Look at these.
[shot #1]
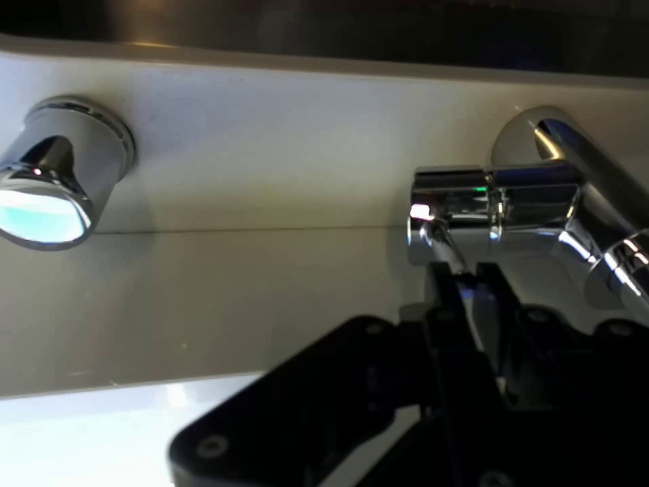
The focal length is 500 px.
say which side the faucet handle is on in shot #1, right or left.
left
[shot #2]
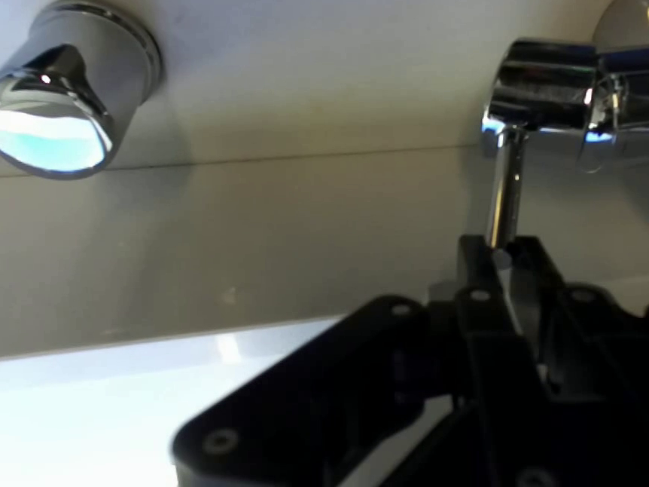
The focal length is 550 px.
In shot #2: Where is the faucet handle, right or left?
right
